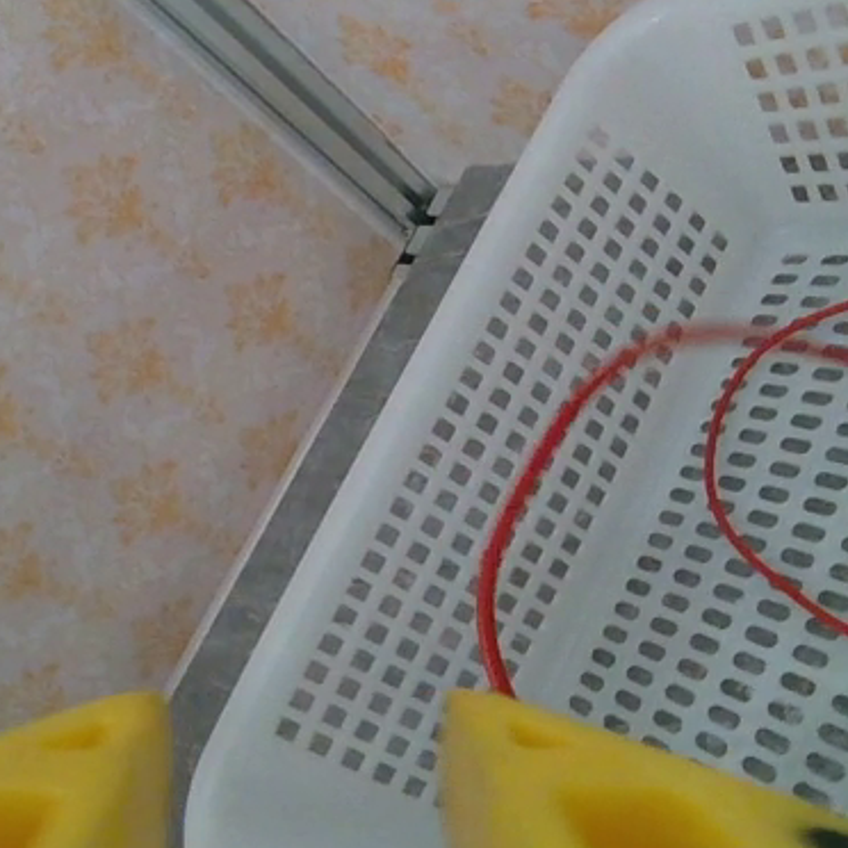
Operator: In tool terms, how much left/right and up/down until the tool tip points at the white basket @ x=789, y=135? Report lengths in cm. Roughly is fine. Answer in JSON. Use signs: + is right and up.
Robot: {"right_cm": 18, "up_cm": 2}
